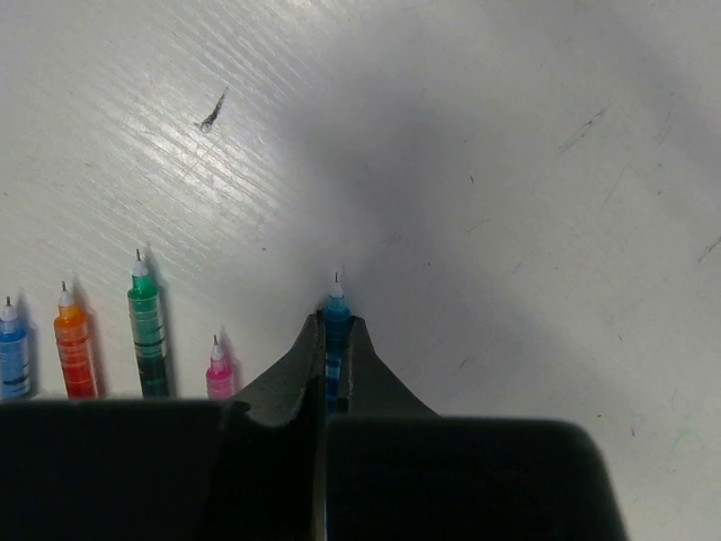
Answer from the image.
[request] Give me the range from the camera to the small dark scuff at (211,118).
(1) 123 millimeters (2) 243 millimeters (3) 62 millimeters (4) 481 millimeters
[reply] (1) 123 millimeters
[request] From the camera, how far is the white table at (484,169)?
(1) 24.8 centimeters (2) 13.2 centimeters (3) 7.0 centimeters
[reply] (2) 13.2 centimeters
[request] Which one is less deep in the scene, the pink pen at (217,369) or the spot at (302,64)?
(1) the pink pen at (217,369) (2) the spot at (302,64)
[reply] (2) the spot at (302,64)
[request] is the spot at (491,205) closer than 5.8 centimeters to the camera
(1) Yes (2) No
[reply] (2) No
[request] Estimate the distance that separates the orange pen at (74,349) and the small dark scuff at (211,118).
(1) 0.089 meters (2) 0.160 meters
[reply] (1) 0.089 meters
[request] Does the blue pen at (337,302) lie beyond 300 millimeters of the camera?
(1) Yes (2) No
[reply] (2) No
